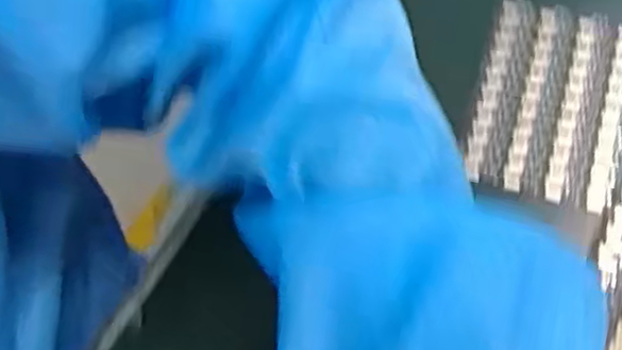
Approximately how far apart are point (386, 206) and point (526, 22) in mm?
183

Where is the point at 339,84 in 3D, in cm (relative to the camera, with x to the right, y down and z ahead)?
(1.0, -3.1, 26.6)

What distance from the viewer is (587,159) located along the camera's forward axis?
35.8 centimetres

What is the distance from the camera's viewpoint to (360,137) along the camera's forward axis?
26.2cm

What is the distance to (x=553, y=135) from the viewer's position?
365mm

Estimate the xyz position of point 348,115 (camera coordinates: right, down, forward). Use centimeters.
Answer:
(1.3, -2.0, 26.4)

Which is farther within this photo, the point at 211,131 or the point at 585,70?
the point at 585,70

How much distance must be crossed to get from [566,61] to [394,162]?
0.165 metres

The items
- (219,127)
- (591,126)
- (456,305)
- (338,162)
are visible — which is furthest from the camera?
(591,126)

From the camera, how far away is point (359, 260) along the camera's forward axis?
24.9 centimetres

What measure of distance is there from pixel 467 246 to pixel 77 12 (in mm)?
138

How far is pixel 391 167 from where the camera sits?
0.256 meters

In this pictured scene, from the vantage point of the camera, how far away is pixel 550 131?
0.366 meters

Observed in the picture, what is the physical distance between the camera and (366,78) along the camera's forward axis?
26.9 centimetres

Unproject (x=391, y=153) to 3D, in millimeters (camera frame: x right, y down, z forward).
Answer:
(27, -7, 258)

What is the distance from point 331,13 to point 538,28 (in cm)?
15.9

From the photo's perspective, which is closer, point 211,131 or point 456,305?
point 456,305

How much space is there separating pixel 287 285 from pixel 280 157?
0.045m

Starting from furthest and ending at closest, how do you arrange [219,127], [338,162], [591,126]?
[591,126], [219,127], [338,162]

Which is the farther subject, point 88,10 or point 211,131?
point 211,131

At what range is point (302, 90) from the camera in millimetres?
267

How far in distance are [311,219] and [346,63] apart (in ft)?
0.182

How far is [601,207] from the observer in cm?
34.7
